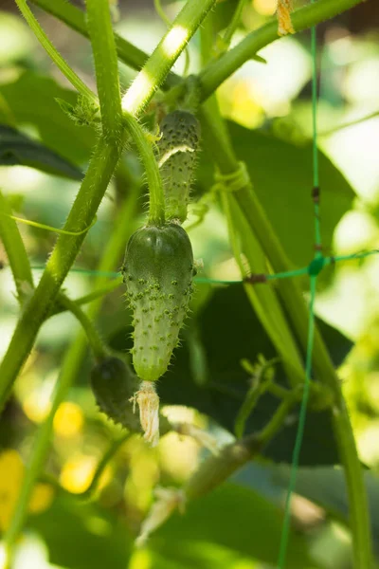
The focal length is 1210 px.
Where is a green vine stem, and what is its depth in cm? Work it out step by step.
Position in the image: (262, 294)
Edge pixels: (223, 192), (298, 381)
Apparent size = sqrt((298 - 223)^2 + (381 - 192)^2) = 203 px
Real size ≈ 9.7 cm
Distance from the camera = focal length * real size / apparent size = 1210 * 9.7 / 203 = 57.8 cm
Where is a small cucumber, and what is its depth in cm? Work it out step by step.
Position in the image: (156, 293)
Edge pixels: (151, 380), (162, 227)
Apparent size = sqrt((162 - 151)^2 + (380 - 227)^2) = 153 px
Real size ≈ 5.1 cm
Distance from the camera = focal length * real size / apparent size = 1210 * 5.1 / 153 = 40.3 cm
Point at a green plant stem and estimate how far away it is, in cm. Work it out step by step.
Position in the image: (149, 171)
Edge pixels: (131, 115), (162, 224)
Apparent size = sqrt((162 - 131)^2 + (224 - 115)^2) = 113 px
Real size ≈ 3.7 cm
Distance from the camera = focal length * real size / apparent size = 1210 * 3.7 / 113 = 39.6 cm
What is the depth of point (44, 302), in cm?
44.8
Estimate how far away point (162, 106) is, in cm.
48.8
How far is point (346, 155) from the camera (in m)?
0.847
